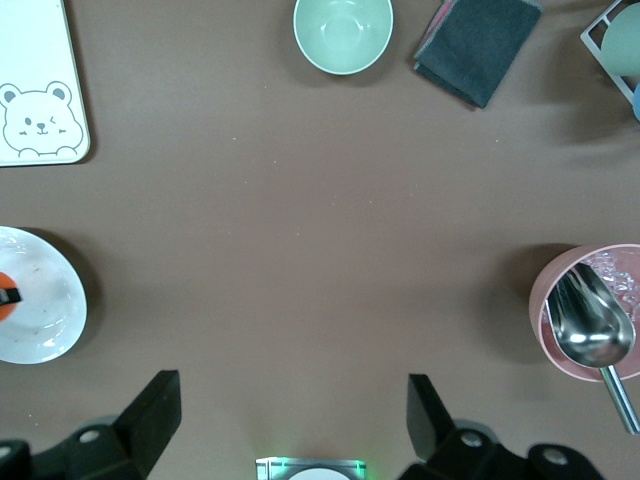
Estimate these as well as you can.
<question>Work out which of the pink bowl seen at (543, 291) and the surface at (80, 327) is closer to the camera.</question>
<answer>The pink bowl seen at (543, 291) is the nearer one.</answer>
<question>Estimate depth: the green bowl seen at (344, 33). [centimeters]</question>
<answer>51.2 cm from the camera.</answer>
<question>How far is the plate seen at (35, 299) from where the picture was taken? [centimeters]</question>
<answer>Around 61.6 cm.</answer>
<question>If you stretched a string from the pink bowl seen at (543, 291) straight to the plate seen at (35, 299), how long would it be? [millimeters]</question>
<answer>roughly 768 mm</answer>
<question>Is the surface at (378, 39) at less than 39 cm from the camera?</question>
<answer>no</answer>
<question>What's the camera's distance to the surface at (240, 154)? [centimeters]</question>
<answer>I'd say 55.9 cm.</answer>
